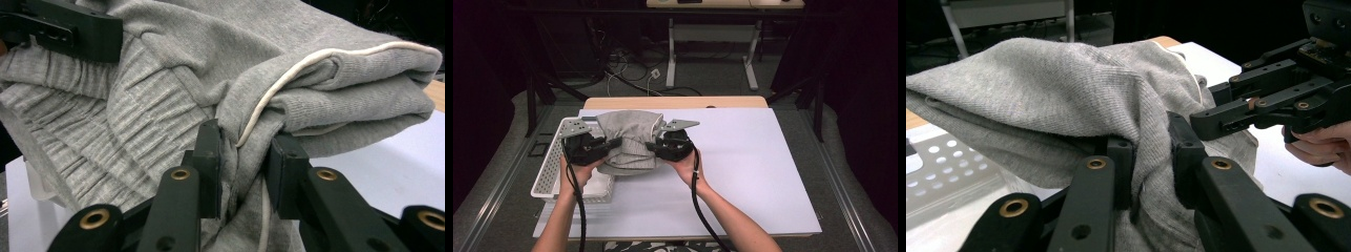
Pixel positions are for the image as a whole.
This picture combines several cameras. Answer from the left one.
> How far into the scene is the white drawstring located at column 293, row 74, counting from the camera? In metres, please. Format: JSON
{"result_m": 0.078}
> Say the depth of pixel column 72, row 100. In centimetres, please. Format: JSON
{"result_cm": 13.0}
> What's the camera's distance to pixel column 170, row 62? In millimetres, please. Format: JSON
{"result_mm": 101}
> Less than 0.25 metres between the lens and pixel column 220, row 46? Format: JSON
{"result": true}
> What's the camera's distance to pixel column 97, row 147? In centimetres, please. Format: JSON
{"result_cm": 11.2}
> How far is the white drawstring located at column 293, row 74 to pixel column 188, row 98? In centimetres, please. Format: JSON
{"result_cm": 5.0}
